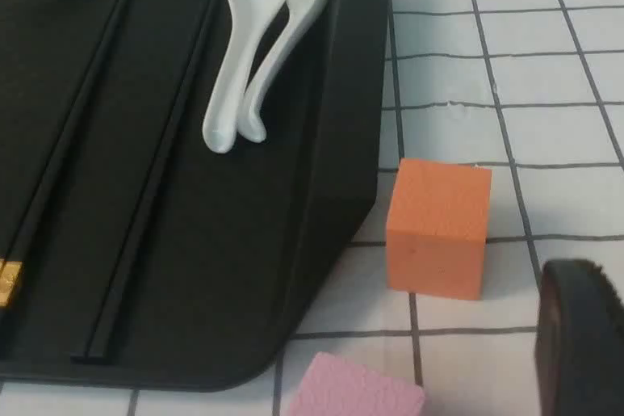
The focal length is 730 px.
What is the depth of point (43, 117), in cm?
30.6
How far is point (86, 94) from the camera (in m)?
0.315
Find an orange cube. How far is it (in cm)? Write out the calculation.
Position in the image: (436, 229)
Edges: (430, 294), (443, 163)
Apparent span = √((443 − 430)² + (294 − 163)²) = 132 px
True span ≈ 4.2 cm
Depth = focal length × true span / apparent span = 730 × 4.2 / 132 = 23.2 cm
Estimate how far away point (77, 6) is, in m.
0.370
